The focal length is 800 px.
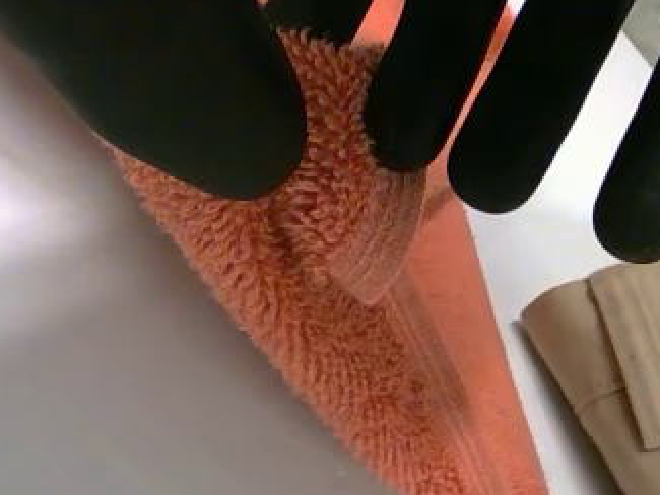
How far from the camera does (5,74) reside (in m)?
0.192

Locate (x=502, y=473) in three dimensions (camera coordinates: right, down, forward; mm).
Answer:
(38, 49, 173)

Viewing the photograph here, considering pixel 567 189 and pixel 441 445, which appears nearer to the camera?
pixel 441 445

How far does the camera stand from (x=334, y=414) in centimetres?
17.7

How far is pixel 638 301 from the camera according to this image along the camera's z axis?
0.736ft

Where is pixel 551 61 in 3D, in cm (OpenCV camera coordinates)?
(3.6, -3.0, 12.6)

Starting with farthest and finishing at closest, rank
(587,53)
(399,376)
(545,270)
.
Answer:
1. (545,270)
2. (399,376)
3. (587,53)

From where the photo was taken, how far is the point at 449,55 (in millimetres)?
128

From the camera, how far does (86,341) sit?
16.9cm

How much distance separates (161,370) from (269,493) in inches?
1.39

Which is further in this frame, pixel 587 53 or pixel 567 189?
pixel 567 189

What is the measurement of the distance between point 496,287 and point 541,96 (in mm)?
150

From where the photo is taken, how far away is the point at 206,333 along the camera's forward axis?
0.606 feet

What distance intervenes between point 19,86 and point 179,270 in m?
0.058

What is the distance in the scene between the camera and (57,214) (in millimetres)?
181

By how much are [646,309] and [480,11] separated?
12.8 cm

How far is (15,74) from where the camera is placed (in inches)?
7.63

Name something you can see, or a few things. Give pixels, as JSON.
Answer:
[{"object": "towel", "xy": [358, 262]}]
